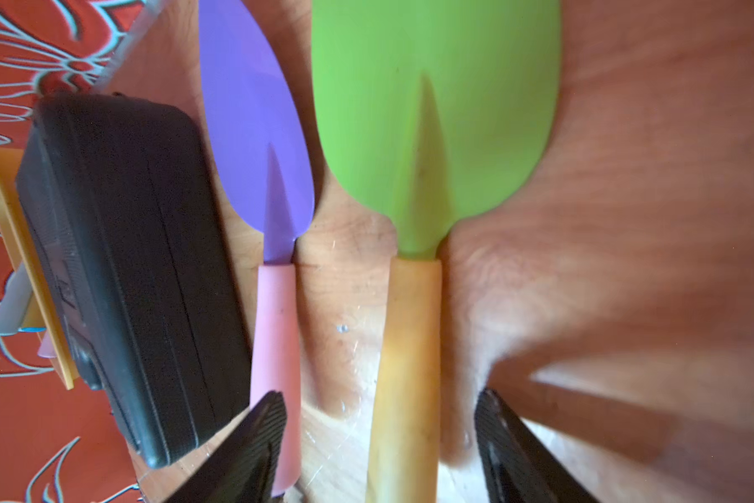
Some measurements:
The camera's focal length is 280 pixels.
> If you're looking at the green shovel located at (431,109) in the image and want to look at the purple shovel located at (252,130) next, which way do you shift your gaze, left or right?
left
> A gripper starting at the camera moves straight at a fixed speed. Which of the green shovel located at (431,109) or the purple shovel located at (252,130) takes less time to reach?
the green shovel
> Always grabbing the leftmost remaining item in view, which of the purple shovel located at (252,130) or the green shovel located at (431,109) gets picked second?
the green shovel
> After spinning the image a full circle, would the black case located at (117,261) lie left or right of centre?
left
